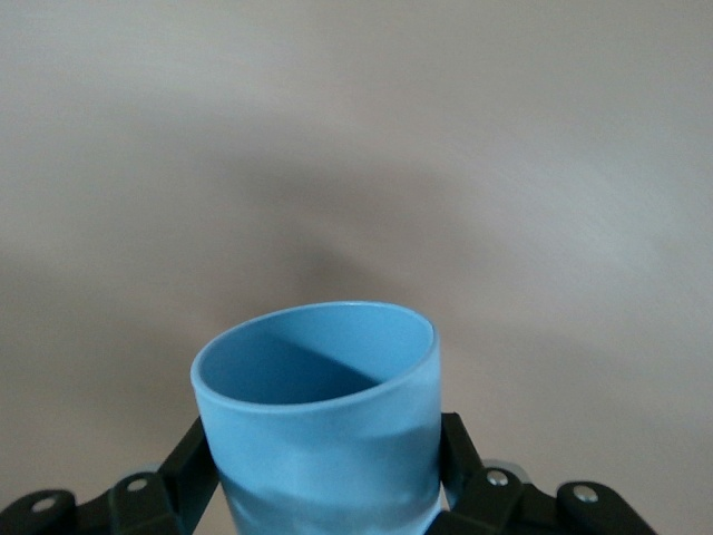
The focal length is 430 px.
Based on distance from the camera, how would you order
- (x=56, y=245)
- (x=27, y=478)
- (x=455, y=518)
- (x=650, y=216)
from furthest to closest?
(x=27, y=478)
(x=56, y=245)
(x=650, y=216)
(x=455, y=518)

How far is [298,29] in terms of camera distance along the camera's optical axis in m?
0.267

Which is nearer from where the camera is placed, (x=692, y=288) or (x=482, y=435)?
(x=692, y=288)

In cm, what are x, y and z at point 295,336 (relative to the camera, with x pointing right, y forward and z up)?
(-2.4, 16.3, -2.5)

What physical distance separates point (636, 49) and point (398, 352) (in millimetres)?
219

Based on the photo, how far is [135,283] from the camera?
0.322 metres

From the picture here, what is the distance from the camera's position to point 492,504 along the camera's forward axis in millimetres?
98

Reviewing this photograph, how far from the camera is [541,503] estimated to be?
0.105 metres

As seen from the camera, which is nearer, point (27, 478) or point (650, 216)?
point (650, 216)

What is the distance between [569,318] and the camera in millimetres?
265

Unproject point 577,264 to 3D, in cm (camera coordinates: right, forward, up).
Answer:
(13.2, 25.9, 0.3)

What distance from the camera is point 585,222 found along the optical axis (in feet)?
0.832

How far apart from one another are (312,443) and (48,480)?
39.9 centimetres

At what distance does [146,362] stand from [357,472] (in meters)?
0.280

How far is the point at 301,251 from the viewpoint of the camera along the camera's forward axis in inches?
11.49

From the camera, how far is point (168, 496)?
11.0 cm

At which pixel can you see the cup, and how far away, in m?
(324, 436), 0.103 m

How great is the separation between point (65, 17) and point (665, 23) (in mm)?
376
